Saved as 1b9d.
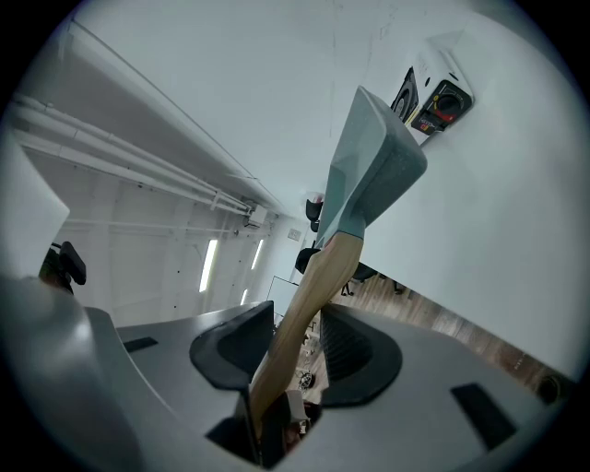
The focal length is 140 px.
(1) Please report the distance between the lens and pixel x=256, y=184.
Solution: 2.45 metres.
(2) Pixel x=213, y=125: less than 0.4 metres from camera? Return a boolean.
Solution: False
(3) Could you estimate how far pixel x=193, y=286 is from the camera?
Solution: 3.20 metres.
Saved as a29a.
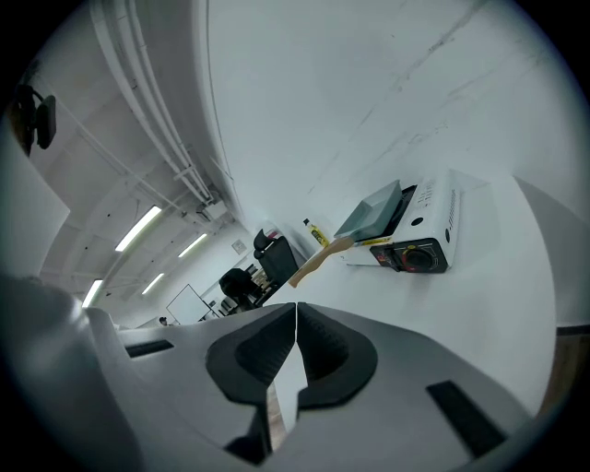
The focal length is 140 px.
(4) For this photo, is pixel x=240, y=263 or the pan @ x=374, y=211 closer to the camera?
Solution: The pan @ x=374, y=211.
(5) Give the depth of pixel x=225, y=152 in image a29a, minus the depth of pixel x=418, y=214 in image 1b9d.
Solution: 1.09 metres.
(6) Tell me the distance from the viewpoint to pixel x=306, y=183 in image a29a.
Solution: 0.73 metres.
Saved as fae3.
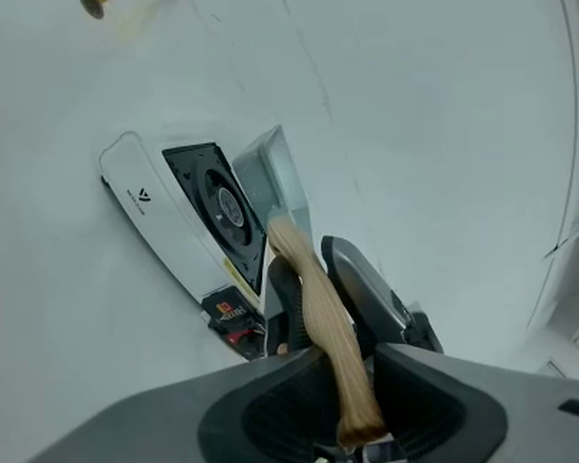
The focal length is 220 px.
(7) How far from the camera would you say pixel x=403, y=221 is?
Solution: 0.52 metres.
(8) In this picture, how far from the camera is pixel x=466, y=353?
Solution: 0.86 metres.
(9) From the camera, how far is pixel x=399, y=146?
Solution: 0.44 metres.
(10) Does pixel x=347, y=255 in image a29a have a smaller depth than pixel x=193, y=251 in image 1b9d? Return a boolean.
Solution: True
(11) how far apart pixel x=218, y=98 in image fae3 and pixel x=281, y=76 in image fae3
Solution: 0.13 metres.
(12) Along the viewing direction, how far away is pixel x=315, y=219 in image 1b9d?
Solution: 1.73 metres.
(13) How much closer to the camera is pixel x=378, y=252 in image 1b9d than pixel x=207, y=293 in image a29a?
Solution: 3.96 metres.
